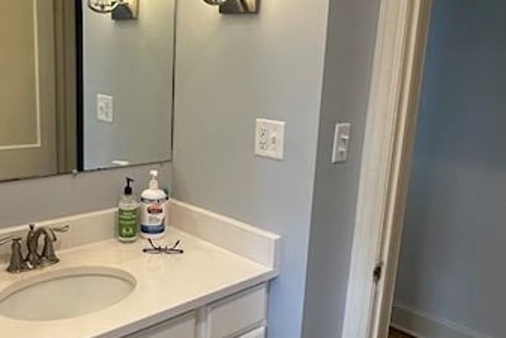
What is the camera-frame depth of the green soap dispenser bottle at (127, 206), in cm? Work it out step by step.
Edge pixels: (127, 177), (127, 242)
Actual span across the view ≈ 22.4 cm
Span in the image = 242 - 177 = 65 px
Focal length ≈ 520 px
Distance = focal length · actual span / span in the image = 520 · 22.4 / 65 = 179.2 cm
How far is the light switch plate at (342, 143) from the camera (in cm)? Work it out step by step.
Edge pixels: (343, 122), (339, 164)
Actual span across the view ≈ 12.5 cm
Span in the image = √((343 - 339)² + (164 - 122)²) = 42 px
Distance = focal length · actual span / span in the image = 520 · 12.5 / 42 = 154.8 cm
